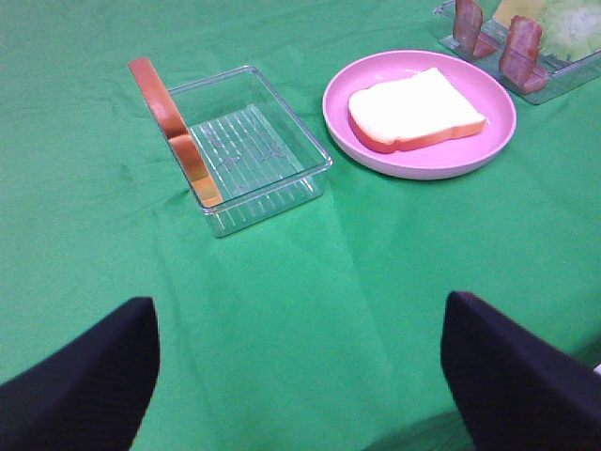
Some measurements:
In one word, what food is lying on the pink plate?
Bread
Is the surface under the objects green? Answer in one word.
Yes
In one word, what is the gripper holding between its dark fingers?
Nothing
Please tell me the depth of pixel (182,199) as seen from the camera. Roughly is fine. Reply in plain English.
Somewhere near 48 centimeters.
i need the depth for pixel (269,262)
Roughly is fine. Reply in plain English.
It's 42 centimeters away.
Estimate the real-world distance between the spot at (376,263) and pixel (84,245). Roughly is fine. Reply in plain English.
My estimate is 27 centimeters.
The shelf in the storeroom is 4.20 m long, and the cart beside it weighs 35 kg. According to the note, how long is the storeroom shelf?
The storeroom shelf is 4.20 m long.
